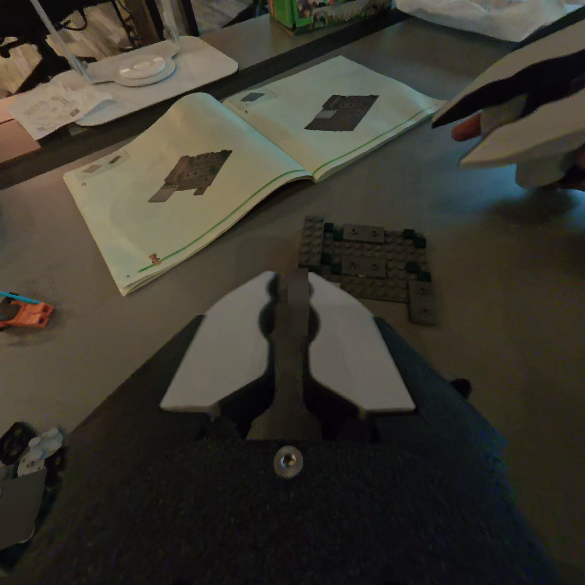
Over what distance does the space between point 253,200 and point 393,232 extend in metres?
0.119

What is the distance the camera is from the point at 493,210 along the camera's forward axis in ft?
0.698

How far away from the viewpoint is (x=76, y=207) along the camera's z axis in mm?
231

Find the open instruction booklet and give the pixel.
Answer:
[221,177]

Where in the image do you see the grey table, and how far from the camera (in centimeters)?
[474,348], 16.0 centimeters

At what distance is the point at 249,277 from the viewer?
191mm

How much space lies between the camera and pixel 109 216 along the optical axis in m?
0.223

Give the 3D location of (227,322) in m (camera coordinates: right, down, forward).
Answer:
(-0.024, 0.011, 0.091)

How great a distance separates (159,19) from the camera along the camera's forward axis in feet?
4.335

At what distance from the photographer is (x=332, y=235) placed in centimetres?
20.3

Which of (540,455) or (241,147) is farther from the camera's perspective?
(241,147)

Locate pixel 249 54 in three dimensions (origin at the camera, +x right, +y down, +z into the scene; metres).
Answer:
(-0.065, -0.358, 0.368)

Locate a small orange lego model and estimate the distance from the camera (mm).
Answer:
[28, 311], 173 mm

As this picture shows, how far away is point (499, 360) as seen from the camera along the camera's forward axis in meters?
0.156

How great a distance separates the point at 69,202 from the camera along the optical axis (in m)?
0.235

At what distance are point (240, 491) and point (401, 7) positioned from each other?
0.614 m

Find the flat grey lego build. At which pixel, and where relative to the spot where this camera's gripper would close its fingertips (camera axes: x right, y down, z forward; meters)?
(364,253), offset (0.058, -0.022, 0.049)

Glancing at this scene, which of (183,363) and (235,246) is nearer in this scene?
(183,363)

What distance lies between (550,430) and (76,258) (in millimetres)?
347

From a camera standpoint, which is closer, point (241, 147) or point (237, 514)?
point (237, 514)

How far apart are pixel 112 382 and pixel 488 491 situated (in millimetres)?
190
